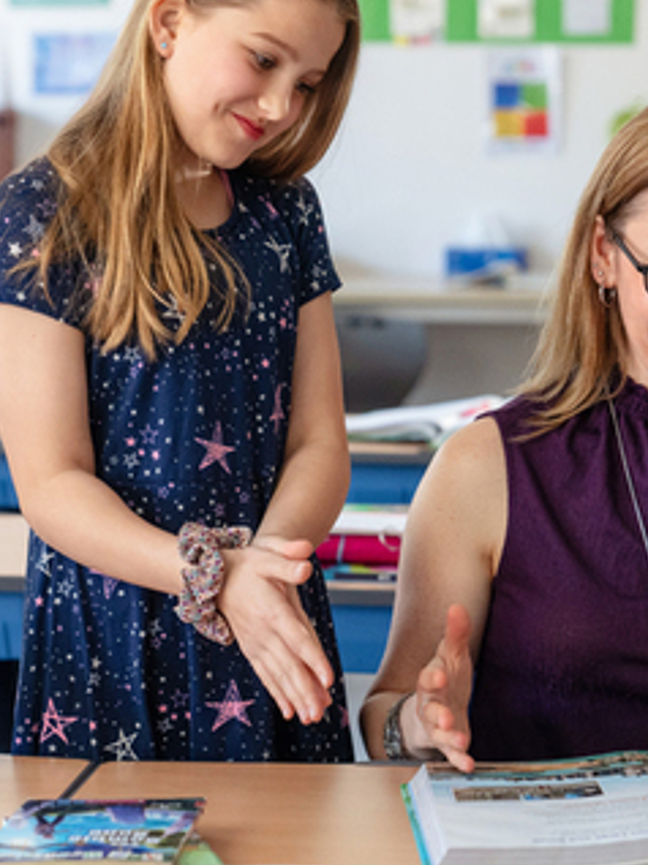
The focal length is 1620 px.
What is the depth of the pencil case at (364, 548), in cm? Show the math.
Edge pixels: (316, 550), (400, 549)
Real span ≈ 12.7 cm
Apparent span = √((400 − 316)² + (550 − 549)²) = 84 px
Depth = focal length × real span ÷ apparent span = 1620 × 12.7 ÷ 84 = 244.9 cm
